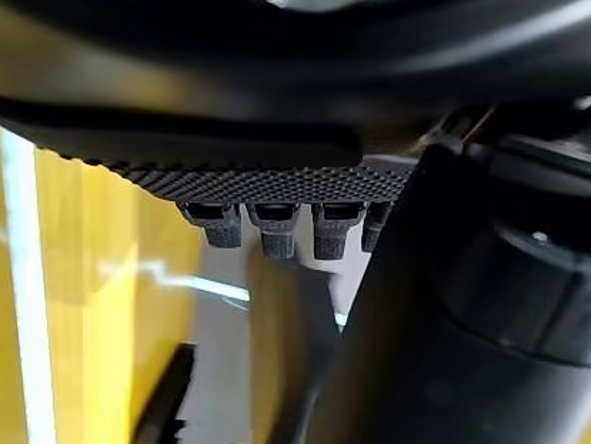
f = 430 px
Where along the depth axis is the point at (80, 76), counting from the camera? (Unit: centimetres) A rough figure will do. Don't use digits. seven centimetres
Where along the depth axis is the point at (396, 122), counting from the camera? (Unit: centimetres) A rough figure will do. Don't use digits. seven centimetres
Where along the depth axis is the point at (133, 66), counting from the camera? (Unit: centimetres) A rough figure will do. Don't use digits. seven centimetres
Where along the depth axis is the point at (313, 150), counting from the camera? (Unit: centimetres) A rough figure will do. Don't use digits. seven centimetres
